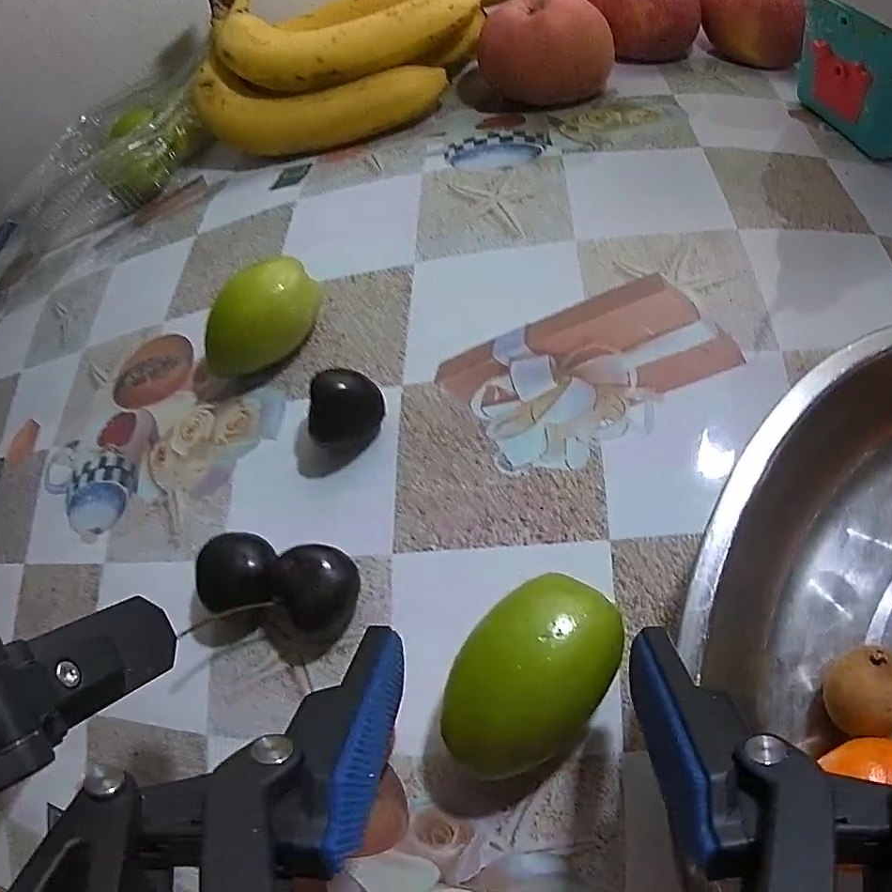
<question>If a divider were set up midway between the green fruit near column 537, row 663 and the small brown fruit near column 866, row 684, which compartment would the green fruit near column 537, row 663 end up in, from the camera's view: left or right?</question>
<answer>left</answer>
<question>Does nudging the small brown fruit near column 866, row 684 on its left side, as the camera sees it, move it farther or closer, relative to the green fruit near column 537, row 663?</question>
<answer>farther</answer>
